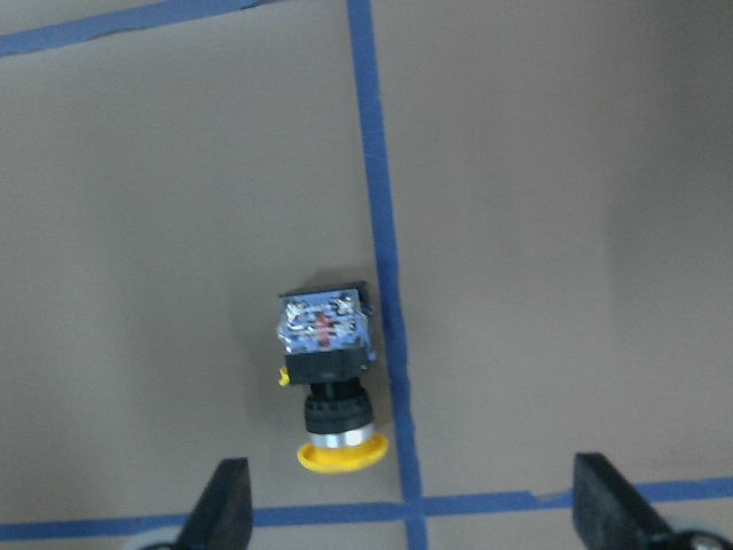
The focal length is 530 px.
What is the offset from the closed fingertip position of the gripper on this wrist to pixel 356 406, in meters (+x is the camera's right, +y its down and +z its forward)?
(-0.017, -0.005, 0.055)

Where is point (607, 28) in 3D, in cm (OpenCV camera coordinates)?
(9.5, -9.9, 21.0)

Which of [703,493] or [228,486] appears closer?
[228,486]

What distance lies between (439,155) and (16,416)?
0.788ft

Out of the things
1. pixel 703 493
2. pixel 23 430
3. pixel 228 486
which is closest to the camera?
pixel 228 486

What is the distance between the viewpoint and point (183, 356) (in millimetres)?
249

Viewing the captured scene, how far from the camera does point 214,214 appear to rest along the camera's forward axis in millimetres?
238

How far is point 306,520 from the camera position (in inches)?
9.97

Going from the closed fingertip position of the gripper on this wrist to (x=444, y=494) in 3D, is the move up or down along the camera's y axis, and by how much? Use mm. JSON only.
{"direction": "down", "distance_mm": 42}

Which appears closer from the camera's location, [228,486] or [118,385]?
[228,486]

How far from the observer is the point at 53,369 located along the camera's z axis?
0.26 meters

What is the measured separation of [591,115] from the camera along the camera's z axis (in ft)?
0.71

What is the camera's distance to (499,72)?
8.55 inches

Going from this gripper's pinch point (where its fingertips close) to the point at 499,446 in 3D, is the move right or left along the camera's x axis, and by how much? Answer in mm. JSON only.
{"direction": "right", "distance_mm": 47}

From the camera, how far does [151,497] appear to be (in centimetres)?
26.0

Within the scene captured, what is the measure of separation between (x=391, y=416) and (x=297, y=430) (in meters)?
0.04

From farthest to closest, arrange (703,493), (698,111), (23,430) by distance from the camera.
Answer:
(23,430), (703,493), (698,111)

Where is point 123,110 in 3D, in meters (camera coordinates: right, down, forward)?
(-0.109, -0.074, 0.237)

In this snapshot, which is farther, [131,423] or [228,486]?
[131,423]

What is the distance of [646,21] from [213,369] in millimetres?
235

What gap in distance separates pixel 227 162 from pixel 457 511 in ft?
0.62

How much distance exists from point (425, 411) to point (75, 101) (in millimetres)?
211

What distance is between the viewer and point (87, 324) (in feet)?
0.83

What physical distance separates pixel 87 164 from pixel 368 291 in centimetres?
14.0

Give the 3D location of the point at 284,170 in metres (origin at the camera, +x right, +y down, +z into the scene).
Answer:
(-0.036, -0.047, 0.232)

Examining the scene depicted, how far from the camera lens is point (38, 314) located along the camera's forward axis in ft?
0.83

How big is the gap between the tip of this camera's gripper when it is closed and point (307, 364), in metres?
0.07
